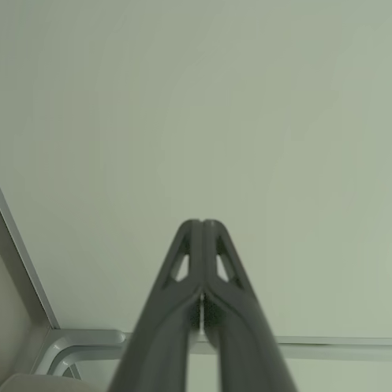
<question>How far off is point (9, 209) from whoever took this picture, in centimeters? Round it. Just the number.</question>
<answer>71</answer>
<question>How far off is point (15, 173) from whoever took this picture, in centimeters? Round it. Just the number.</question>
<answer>67</answer>
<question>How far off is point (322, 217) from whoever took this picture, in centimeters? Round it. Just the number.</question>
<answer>65</answer>
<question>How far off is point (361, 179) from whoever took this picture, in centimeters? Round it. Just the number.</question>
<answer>60</answer>
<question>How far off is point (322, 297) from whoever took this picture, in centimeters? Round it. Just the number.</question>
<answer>75</answer>
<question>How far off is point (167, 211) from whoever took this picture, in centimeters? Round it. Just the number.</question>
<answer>69</answer>
